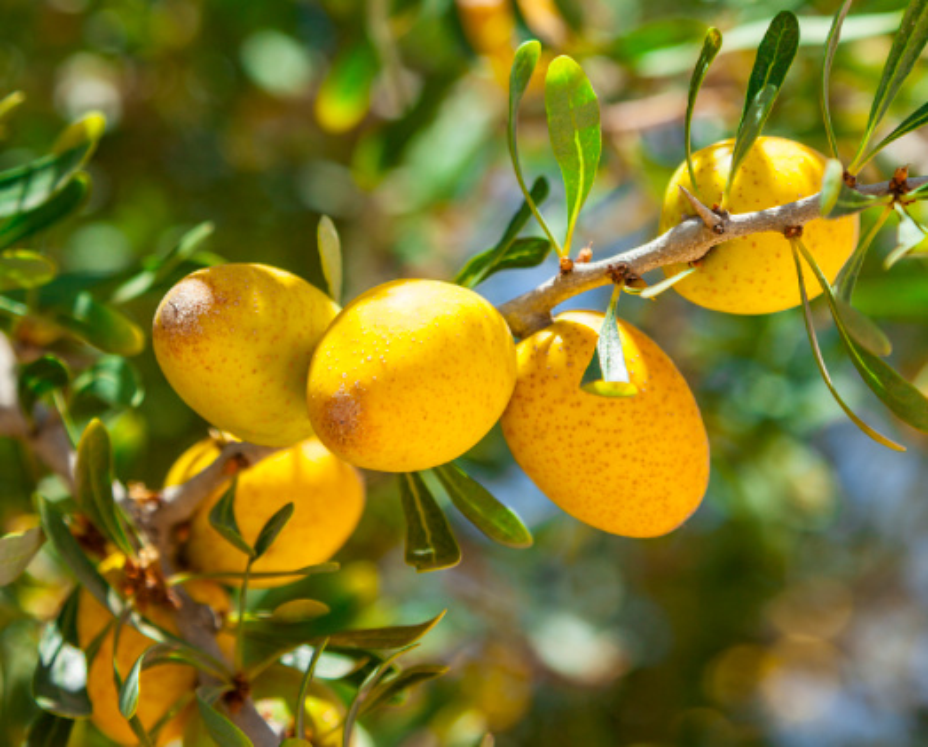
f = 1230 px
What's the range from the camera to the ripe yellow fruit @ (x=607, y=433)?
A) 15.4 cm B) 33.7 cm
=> A
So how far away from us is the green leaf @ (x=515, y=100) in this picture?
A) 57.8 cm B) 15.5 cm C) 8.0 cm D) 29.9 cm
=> B
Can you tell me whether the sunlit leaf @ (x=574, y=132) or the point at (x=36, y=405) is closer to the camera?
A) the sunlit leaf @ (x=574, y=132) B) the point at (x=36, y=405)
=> A
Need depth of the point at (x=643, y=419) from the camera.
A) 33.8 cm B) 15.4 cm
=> B
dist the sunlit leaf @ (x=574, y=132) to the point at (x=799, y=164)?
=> 2.8 cm
